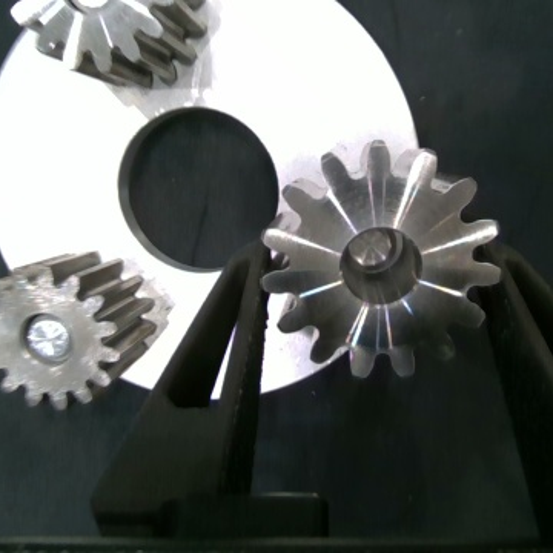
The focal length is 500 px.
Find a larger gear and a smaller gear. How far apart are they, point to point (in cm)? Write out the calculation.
Larger gear: at (409, 275), depth ≈ 10.0 cm
Smaller gear: at (68, 335), depth ≈ 13.6 cm
Difference across the image ≈ 8.9 cm
Depth difference = 13.6 - 10.0 = 3.6 cm
Straight-line distance = sqrt(difference across the image^2 + depth difference^2) = sqrt(8.9^2 + 3.6^2) = 9.6 cm
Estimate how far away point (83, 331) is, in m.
0.135
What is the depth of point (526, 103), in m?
0.149
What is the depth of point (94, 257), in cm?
15.4
